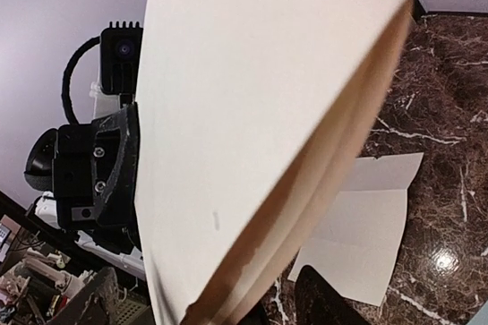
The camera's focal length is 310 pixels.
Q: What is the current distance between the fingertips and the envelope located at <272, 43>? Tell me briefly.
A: Looks like 8.3 centimetres.
